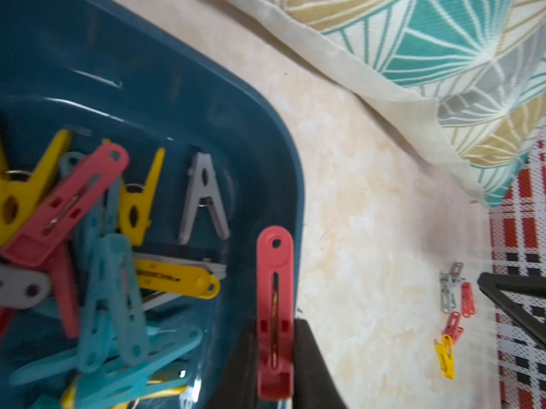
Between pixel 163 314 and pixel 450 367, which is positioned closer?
pixel 163 314

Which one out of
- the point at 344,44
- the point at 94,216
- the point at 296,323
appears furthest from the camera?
the point at 344,44

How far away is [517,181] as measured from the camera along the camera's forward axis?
580 millimetres

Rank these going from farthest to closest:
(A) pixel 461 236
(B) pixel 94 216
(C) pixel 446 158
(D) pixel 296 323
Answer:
1. (A) pixel 461 236
2. (C) pixel 446 158
3. (B) pixel 94 216
4. (D) pixel 296 323

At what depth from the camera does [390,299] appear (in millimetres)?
286

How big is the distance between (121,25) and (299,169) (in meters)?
0.094

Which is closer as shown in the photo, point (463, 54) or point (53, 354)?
point (53, 354)

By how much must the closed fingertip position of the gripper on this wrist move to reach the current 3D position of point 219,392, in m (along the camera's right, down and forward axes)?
(-0.014, -0.004, -0.036)

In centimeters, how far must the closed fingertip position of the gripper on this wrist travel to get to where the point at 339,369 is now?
17.6

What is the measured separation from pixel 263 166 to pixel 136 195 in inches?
2.88

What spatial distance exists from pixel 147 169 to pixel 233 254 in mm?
74

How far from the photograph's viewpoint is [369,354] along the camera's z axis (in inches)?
9.99

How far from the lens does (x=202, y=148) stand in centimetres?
15.6

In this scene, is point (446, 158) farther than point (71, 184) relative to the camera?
Yes

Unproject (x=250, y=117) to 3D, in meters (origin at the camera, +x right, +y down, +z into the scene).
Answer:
(-0.012, -0.044, 0.124)

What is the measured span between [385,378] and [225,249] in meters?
0.252

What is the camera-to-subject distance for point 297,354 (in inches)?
2.88

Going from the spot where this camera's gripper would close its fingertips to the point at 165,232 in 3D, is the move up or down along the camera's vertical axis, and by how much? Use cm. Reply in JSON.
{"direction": "up", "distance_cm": 3.4}

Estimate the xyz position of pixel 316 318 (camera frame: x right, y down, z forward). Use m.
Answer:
(0.040, 0.099, 0.214)

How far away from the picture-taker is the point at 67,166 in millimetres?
114

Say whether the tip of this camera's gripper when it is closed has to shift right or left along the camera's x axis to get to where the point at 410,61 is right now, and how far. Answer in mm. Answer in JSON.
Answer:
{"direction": "right", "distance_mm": 89}

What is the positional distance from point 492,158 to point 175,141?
0.997 ft

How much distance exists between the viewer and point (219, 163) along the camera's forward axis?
162mm

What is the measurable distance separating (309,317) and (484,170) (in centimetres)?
24.1

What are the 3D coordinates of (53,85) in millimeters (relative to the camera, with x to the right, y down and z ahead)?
(-107, -54, 111)

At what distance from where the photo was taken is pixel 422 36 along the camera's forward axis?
0.135 metres

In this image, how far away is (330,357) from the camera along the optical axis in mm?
220
